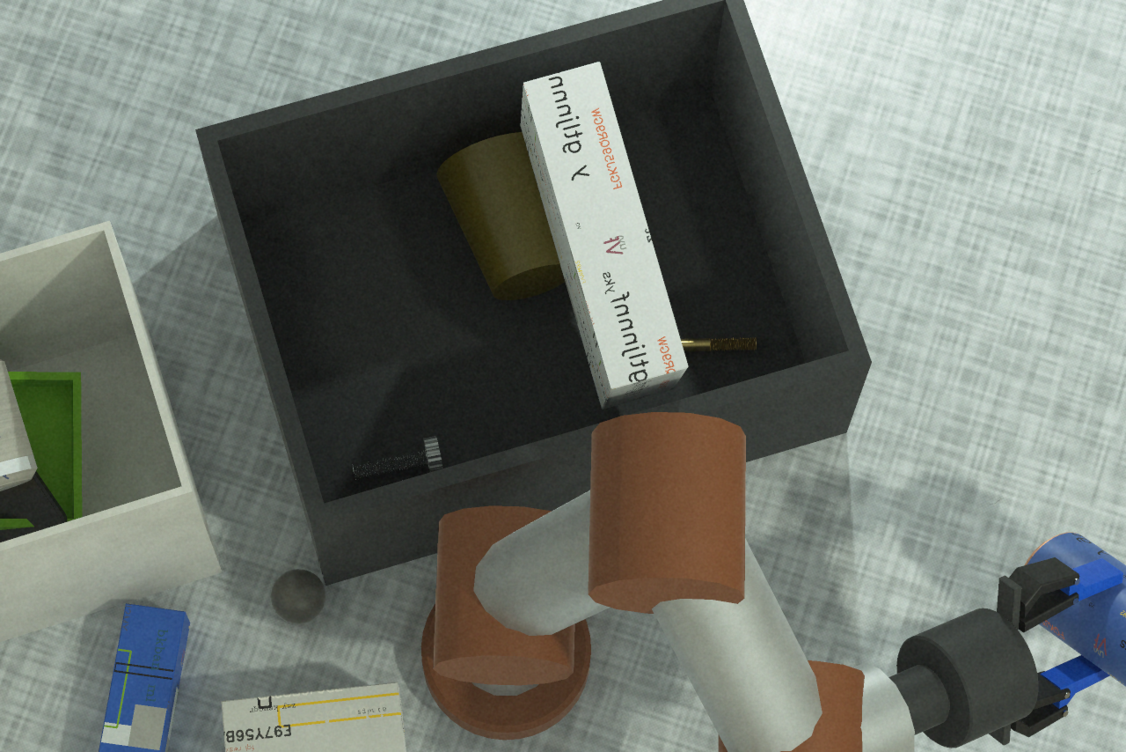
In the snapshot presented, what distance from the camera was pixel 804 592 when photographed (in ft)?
7.404

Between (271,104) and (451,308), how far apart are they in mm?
216

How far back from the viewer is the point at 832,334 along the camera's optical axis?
2.174 m

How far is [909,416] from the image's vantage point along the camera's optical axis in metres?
2.298

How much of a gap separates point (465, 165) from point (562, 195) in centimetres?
18.3

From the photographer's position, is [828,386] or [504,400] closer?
[828,386]

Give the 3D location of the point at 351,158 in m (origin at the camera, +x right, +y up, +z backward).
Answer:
(-0.156, 0.159, -2.280)

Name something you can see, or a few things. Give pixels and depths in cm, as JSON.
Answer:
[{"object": "ball", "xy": [298, 596], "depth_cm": 221.0}, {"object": "box", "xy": [601, 236], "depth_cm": 209.8}]

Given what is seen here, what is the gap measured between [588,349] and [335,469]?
0.218 meters

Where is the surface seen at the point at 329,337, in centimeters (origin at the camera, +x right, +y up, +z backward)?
(-17.4, 2.8, -230.7)

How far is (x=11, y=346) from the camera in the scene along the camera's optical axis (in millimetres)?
2248

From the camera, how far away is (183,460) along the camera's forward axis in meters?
2.069

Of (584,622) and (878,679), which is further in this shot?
(584,622)

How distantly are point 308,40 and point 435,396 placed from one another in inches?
11.95

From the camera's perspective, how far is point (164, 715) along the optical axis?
218.5 cm

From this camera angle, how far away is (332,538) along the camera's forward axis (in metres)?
2.137

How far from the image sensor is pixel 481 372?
2.301m

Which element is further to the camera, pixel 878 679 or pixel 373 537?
pixel 373 537
